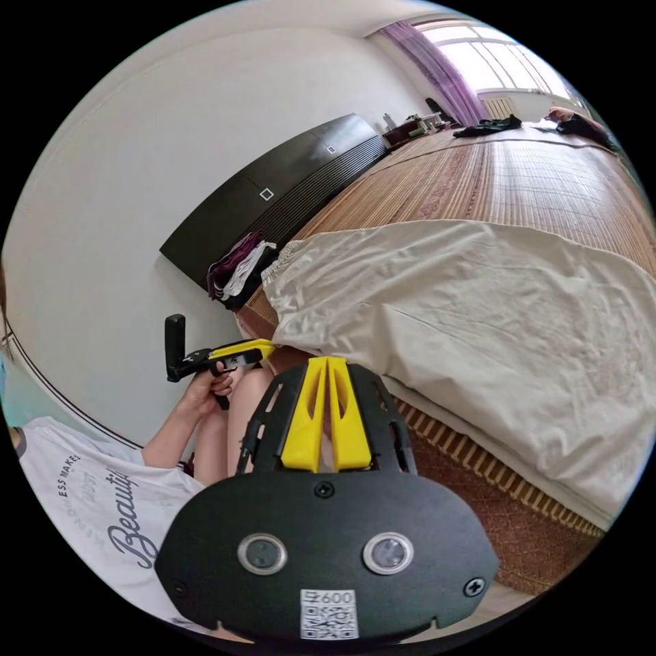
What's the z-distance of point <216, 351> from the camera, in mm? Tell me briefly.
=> By my estimate, point <216, 351> is 282 mm from the camera.
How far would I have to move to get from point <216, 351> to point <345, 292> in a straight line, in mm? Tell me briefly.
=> From point <216, 351> to point <345, 292> it is 223 mm.
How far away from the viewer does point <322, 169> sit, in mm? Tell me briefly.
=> Point <322, 169> sits 1035 mm from the camera.
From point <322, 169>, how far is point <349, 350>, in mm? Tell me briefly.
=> distance from point <322, 169> to point <349, 350> is roughly 1426 mm
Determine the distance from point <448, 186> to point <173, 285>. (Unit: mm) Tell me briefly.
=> The distance from point <448, 186> to point <173, 285> is 1237 mm.
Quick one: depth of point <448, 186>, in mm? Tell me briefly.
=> Point <448, 186> is at a depth of 296 mm.
